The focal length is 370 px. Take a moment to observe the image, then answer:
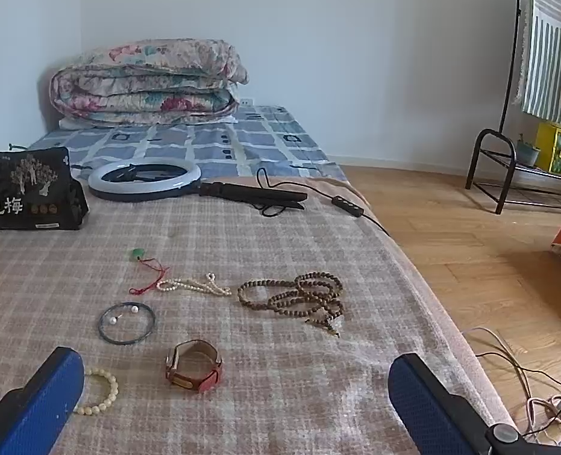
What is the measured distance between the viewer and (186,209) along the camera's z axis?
0.68m

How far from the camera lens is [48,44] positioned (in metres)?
1.13

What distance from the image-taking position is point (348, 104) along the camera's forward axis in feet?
6.23

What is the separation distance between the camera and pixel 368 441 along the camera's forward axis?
0.991ft

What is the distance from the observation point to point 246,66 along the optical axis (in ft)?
5.64

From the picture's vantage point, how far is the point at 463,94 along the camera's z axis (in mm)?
1946

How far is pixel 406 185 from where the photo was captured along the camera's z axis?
6.232 feet

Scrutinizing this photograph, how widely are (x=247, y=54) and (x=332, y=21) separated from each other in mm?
474

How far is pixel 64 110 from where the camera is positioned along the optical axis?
1.18 metres

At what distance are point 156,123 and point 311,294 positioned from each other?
1.09 meters

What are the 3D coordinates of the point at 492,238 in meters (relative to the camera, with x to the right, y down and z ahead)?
(0.946, 0.039, 1.451)

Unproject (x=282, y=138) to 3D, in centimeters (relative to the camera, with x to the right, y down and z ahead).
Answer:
(1.0, -31.5, 128.5)

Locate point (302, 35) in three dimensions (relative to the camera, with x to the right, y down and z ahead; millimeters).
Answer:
(133, -964, 1686)

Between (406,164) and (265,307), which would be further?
(406,164)

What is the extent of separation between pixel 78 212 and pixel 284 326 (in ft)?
1.40

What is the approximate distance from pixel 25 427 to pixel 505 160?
213.6 cm

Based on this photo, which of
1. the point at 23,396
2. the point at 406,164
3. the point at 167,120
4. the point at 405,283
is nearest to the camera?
the point at 23,396

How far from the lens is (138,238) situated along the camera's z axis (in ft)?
1.88

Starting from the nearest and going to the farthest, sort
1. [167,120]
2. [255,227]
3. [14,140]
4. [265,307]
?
1. [265,307]
2. [255,227]
3. [14,140]
4. [167,120]

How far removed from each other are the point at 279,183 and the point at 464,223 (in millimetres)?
1126

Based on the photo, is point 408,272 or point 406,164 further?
point 406,164

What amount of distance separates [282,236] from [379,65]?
5.189 ft

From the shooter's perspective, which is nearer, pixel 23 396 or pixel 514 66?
pixel 23 396
